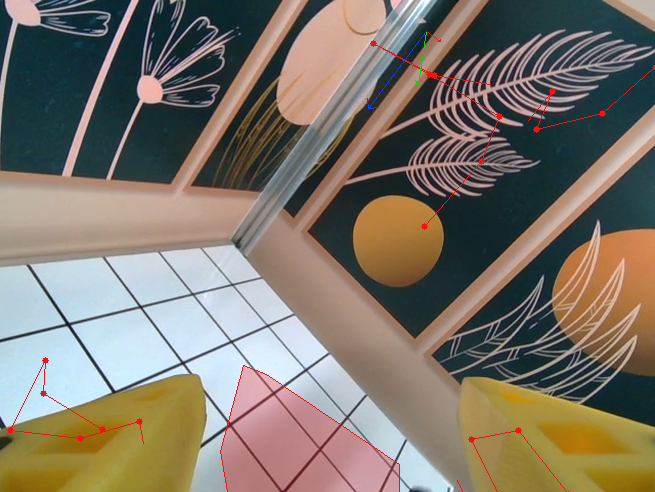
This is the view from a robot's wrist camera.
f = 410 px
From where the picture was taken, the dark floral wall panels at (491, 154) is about 698 mm away.
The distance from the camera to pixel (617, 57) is 611 mm.
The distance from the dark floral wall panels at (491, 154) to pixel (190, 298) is 557 mm.
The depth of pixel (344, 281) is 836 mm.
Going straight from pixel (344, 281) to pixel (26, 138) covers 577 mm.
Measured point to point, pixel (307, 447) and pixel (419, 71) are 653 mm apart.
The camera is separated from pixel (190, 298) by 631 mm.
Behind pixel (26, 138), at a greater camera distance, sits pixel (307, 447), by 137 mm.
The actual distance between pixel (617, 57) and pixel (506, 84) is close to 156 mm.
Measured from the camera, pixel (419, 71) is 737 mm away.
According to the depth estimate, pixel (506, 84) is 679 mm from the camera.
